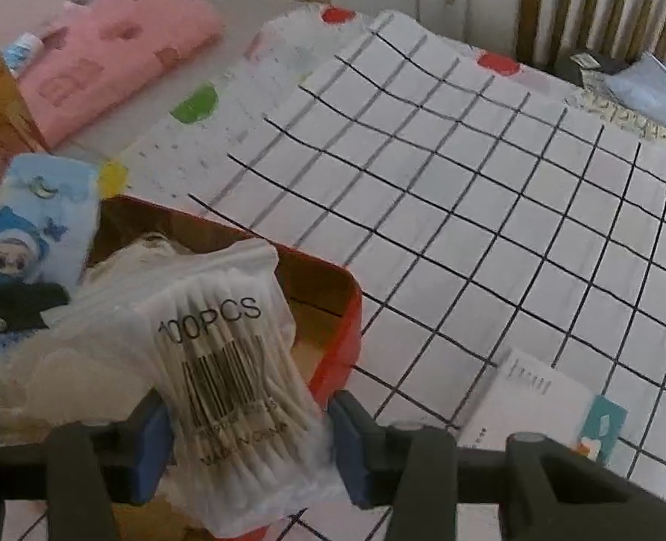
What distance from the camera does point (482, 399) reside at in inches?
11.66

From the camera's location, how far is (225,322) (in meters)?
0.146

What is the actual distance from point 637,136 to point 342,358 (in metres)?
0.361

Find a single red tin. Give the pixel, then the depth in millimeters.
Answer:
(337, 341), 279 millimeters

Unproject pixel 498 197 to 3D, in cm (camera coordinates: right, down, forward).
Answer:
(12.7, -5.5, 41.0)

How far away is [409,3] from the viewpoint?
832mm

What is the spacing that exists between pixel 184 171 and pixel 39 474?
15.40 inches

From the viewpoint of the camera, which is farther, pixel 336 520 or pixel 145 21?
pixel 145 21

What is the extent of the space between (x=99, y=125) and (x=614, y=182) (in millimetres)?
467

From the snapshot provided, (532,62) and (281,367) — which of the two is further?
(532,62)

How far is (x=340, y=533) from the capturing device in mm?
274

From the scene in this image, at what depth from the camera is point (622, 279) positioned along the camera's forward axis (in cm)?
36.3

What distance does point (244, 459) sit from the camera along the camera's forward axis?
13.1 cm

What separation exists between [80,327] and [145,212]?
21.2cm

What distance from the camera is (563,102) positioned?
47.6 cm

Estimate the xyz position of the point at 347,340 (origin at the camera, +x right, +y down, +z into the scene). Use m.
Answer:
(0.008, 0.036, 0.288)

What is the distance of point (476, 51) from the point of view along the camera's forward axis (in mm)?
532

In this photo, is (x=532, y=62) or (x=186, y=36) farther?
(x=532, y=62)
